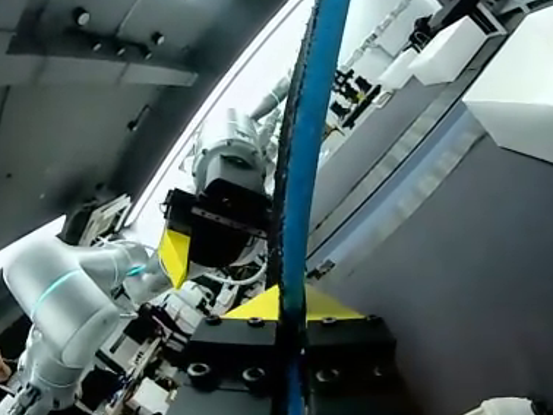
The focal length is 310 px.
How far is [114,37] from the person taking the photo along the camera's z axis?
2.653 m

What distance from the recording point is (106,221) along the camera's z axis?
453.6cm

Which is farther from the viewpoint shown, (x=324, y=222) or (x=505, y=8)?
(x=505, y=8)

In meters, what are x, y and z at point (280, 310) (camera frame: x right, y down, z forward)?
(0.001, 0.033, 0.094)

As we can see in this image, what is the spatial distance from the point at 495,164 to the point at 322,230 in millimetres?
853

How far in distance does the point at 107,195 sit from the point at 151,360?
311.0 centimetres

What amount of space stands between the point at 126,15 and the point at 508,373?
3669mm

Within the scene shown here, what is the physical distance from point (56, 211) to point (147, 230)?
1815mm

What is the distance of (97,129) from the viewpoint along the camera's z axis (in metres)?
3.885

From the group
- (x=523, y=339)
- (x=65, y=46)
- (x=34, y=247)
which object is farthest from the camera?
(x=65, y=46)

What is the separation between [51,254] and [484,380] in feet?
1.920

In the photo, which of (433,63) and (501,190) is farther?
(433,63)

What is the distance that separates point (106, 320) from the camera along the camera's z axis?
13.82 inches

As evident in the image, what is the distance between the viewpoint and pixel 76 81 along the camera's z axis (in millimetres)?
2191

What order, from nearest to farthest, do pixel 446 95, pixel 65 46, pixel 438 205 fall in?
pixel 438 205 < pixel 446 95 < pixel 65 46

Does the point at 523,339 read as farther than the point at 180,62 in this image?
No

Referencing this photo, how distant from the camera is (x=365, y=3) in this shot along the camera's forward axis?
12.189 ft

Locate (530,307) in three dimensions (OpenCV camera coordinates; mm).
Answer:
(309, 137, 270)

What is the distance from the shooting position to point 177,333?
390.2cm

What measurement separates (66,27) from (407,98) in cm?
286.9

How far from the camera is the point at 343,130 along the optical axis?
3.859 meters

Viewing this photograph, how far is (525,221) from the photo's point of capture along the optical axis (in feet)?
1.177

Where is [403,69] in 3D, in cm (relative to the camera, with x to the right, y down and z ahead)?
(92.5, -99.9, 194.6)
